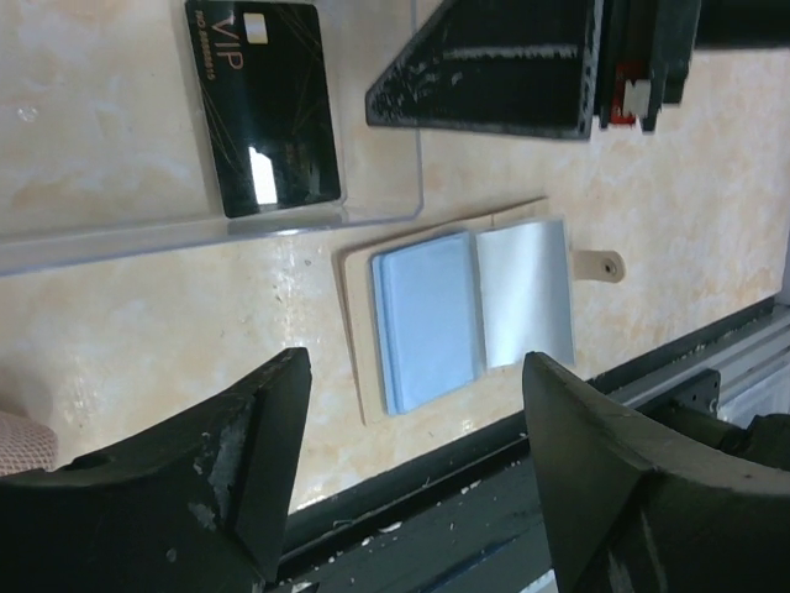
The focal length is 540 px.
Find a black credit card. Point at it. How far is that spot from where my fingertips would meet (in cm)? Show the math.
Where the fingertips would meet: at (412, 366), depth ≈ 14.9 cm
Black credit card: at (256, 37), depth ≈ 22.6 cm
Forward = object depth - fingertip depth = 22.6 - 14.9 = 7.7 cm
Right of the fingertips ≈ -6.7 cm
Down from the fingertips ≈ -12.9 cm
Distance = sqrt(forward^2 + right^2 + down^2) = sqrt(7.7^2 + (-6.7)^2 + (-12.9)^2) = 16.4 cm
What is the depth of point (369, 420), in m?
0.305
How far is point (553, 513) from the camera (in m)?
0.115
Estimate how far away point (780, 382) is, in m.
0.656
